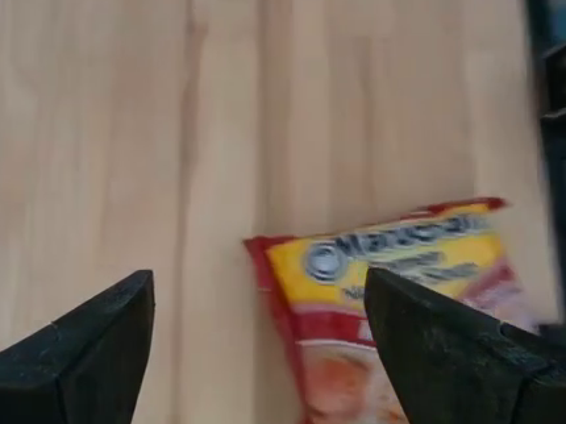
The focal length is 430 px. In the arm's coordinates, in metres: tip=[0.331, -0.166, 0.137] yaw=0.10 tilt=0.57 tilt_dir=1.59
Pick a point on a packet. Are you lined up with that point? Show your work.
Packet: at (436, 246)
Going straight down, the gripper lands at: (230, 299)
Error right in the image: about 0.104 m
Error up in the image: about 0.026 m
Image right, in the arm's axes = (cos(yaw), sin(yaw)) = (cos(0.10), sin(0.10)) = (0.995, 0.100)
Image up, in the arm's axes = (-sin(yaw), cos(yaw)) = (-0.100, 0.995)
Move = error right * image right + error up * image up = 0.104 * (0.995, 0.100) + 0.026 * (-0.100, 0.995) = (0.101, 0.036) m
Target = tip + move = (0.331, -0.166) + (0.101, 0.036) = (0.432, -0.130) m
Distance to move = sqrt(0.101^2 + 0.036^2) = 0.107 m
Lined up (within 0.02 m)? 0.107 >= 0.02, so no
